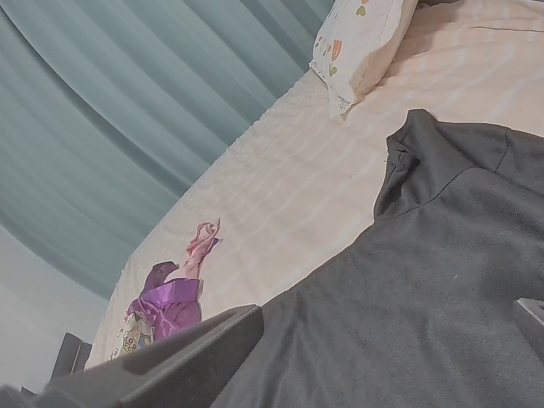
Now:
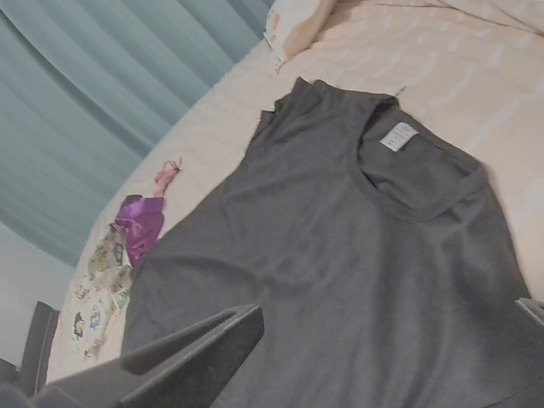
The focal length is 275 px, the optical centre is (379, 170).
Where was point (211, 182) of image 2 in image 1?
[264, 285]
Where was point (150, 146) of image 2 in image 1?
[184, 184]
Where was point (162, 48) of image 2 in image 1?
[196, 80]
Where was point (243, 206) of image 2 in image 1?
[336, 371]
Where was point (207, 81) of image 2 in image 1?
[247, 116]
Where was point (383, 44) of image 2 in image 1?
[524, 88]
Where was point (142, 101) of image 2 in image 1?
[175, 136]
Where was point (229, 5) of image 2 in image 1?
[268, 33]
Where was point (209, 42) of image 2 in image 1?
[247, 73]
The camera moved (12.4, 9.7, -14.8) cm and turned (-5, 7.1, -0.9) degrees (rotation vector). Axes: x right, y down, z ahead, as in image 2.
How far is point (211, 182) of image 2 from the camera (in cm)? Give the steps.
Same point in image 1: (264, 285)
Lens distortion: too large to triangulate
Depth by eye ≈ 47.0 cm
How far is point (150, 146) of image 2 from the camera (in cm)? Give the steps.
Same point in image 1: (184, 184)
Lens distortion: too large to triangulate
Depth by eye ≈ 146.7 cm
